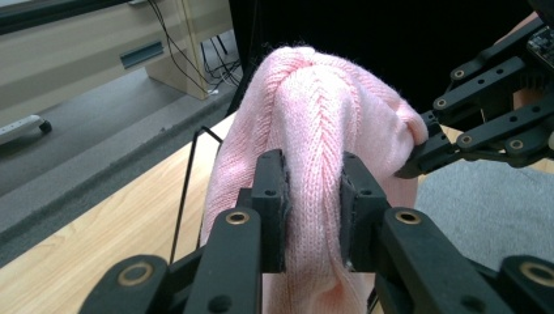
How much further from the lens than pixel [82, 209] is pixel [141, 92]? 64.6 cm
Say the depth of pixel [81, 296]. 29.8 cm
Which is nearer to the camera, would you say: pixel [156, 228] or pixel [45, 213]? Pixel [156, 228]
